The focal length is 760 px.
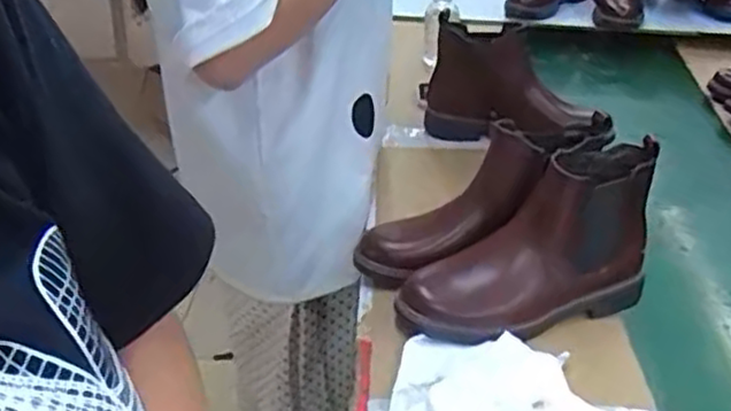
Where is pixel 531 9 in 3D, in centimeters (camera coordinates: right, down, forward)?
(31.3, -36.9, 142.5)

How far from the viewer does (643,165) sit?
69.6 centimetres

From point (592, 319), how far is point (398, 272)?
19.5cm

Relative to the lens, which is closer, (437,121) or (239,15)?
(239,15)

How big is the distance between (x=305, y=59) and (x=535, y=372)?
1.291ft

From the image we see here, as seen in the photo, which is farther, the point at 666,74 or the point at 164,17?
the point at 666,74

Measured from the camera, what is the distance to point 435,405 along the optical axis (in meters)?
0.622

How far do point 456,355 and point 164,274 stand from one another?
0.378 metres

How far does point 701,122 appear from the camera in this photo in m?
1.204

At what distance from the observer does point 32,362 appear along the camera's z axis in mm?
238

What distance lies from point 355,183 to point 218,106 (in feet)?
0.564

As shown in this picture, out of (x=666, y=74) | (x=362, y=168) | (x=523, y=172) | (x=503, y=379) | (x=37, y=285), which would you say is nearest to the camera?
(x=37, y=285)

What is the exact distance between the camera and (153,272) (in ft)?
1.195

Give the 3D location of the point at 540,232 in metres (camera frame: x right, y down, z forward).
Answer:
(0.158, 0.024, 0.681)

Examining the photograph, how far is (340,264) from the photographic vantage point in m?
0.859

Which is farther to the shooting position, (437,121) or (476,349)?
(437,121)

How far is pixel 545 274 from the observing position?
677 millimetres

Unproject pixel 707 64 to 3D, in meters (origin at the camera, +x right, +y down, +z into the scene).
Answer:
(0.615, -0.253, 1.361)

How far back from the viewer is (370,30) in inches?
32.48

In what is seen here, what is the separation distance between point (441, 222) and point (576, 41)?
0.824 metres

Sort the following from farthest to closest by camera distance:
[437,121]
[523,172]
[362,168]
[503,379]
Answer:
[437,121], [362,168], [523,172], [503,379]

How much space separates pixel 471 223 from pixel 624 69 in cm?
78.2

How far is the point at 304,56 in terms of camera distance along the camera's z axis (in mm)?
798
